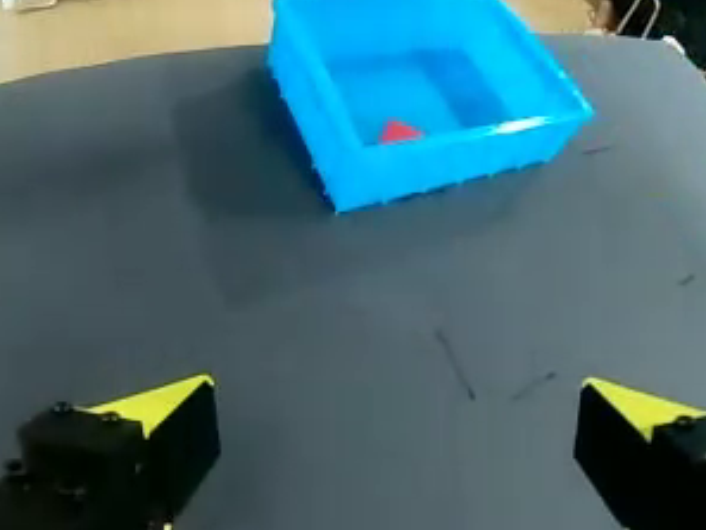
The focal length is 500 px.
From the viewpoint of this photo, the point at (545, 172) is 16.4 in away.
The distance from the camera to the point at (8, 319) is 9.9 in.
Depth comparison of the point at (364, 210) and the point at (276, 450): the farther is the point at (364, 210).
The point at (253, 146) sits 13.9 in from the camera.
Of the point at (557, 79) and the point at (41, 300), the one nearer the lens is the point at (41, 300).
